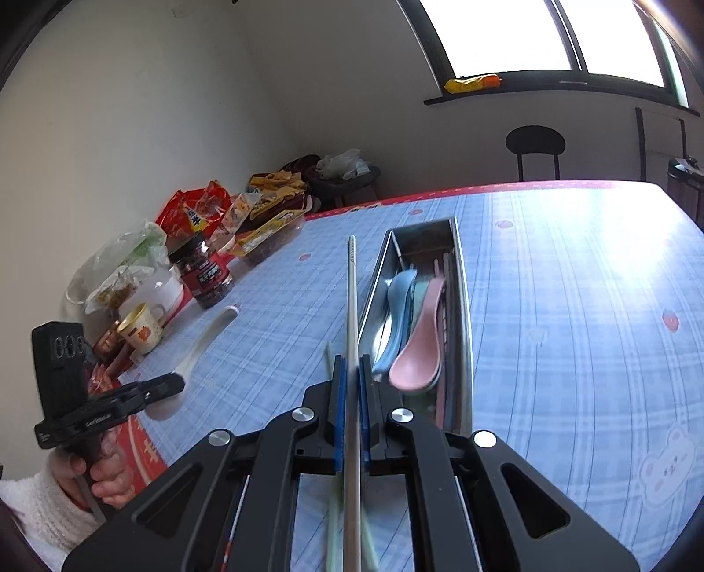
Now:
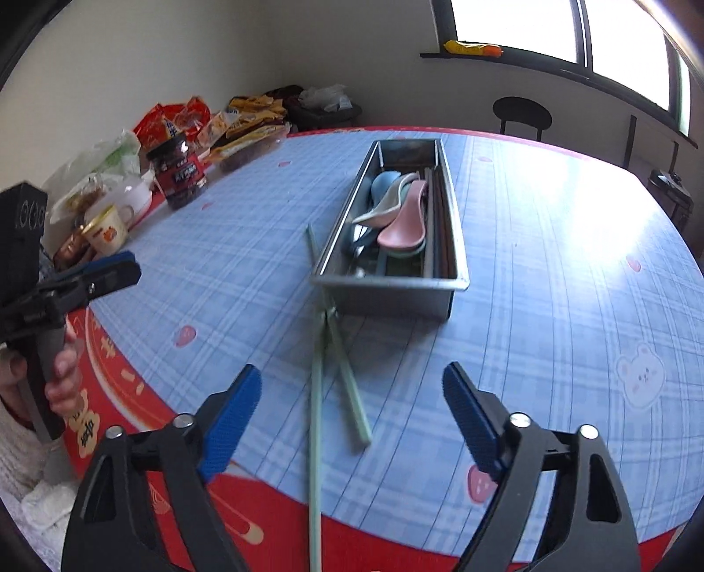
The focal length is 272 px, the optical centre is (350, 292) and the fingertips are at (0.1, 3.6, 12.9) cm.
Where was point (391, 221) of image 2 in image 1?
[406, 342]
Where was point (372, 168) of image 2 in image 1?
[389, 261]
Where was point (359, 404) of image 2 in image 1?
[369, 539]
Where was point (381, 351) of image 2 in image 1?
[393, 489]
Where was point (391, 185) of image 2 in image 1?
[406, 293]
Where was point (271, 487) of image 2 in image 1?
out of view
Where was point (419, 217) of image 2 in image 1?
[435, 333]
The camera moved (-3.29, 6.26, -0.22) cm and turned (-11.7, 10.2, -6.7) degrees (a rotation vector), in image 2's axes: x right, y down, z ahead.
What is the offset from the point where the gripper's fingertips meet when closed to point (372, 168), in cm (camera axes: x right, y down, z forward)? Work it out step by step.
Match in image 1: (389, 261)
Lens distortion: too large to triangulate
Depth by eye: about 30.5 cm
Right of the camera: about 2.7 cm
Down from the camera: about -15.1 cm
Offset = (right, down, depth) - fingertips = (2.7, -15.1, 30.5) - (0.1, 3.6, 12.9) = (2.6, -18.7, 17.6) cm
Between the fingers? no
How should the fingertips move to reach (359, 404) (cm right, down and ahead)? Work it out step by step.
Match in image 1: (369, 539)
Lens distortion: noticeable, but triangulation still works here
Corrected for the turn = (369, 539) rotated by (11.7, -10.2, 6.7) degrees = (299, 452)
Shift in x = 299 - 359 = -60 px
Pixels from centre = 299 - 350 = -51 px
Depth = (focal length * move right - pixels from centre * move ahead) / shift = (272 * (-3.29) - (-51) * (-0.22)) / (-60) = (-894.88 - 11.22) / (-60) = -906.1 / (-60) = 15.1 cm
Right of the camera: about 0.5 cm
Down from the camera: about 6.6 cm
Offset = (right, down, depth) - fingertips = (0.5, 6.6, 15.1) - (0.1, 3.6, 12.9) = (0.4, 3.0, 2.2) cm
Between the fingers? no
